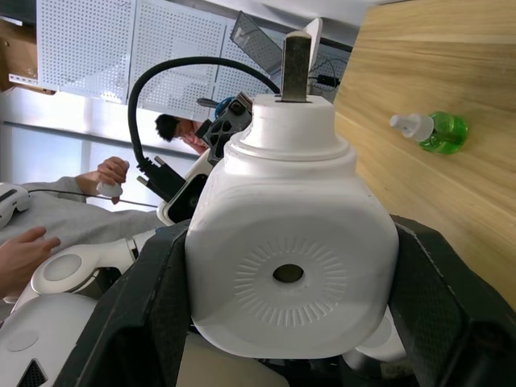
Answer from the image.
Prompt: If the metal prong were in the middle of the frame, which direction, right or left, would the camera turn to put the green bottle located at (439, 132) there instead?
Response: right

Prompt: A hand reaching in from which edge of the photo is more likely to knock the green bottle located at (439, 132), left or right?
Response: right

